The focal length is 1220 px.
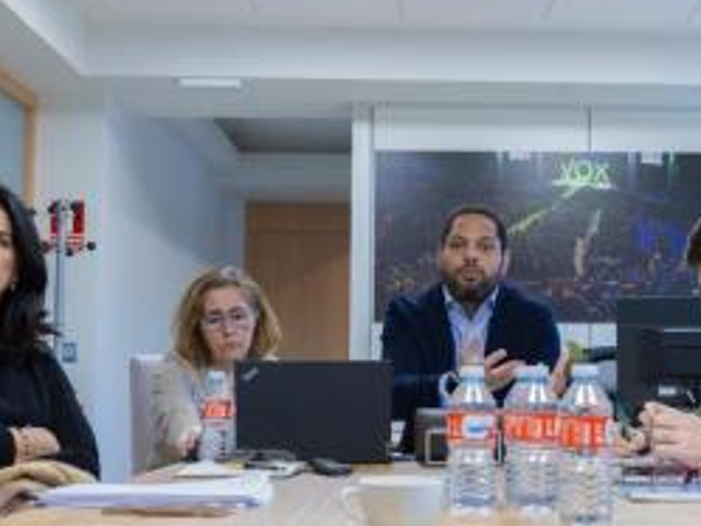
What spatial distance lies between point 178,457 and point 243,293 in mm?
692

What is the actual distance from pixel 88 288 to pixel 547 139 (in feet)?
8.08

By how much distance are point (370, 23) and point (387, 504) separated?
4723 millimetres

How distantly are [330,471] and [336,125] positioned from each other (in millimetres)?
6125

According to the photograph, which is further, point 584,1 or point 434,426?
point 584,1

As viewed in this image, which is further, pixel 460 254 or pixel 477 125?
pixel 477 125

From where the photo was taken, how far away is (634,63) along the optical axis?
5.82 metres

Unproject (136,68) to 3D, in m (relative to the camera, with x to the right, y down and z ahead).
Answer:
(-1.01, -0.92, 5.94)

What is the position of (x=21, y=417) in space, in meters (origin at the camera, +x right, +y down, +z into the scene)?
(-0.72, 0.34, 2.81)

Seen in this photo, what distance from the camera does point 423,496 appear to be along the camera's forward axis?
4.15ft

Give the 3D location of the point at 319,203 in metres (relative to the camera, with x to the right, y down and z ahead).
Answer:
(-0.26, -0.52, 10.85)

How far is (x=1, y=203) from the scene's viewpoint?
2.84m

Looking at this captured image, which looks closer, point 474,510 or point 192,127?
point 474,510

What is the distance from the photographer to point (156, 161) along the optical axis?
758 cm

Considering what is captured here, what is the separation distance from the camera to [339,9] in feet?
18.2

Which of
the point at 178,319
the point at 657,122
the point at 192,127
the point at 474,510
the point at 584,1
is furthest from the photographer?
the point at 192,127

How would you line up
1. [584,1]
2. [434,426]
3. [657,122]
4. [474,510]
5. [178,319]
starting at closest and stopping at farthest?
[474,510] < [434,426] < [178,319] < [584,1] < [657,122]

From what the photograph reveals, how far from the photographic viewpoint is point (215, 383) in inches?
112

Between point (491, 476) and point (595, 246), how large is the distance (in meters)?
4.67

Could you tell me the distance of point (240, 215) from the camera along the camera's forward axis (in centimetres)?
1088

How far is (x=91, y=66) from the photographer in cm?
596

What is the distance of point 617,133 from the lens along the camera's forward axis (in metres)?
6.29

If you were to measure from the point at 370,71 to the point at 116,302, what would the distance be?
6.22 ft
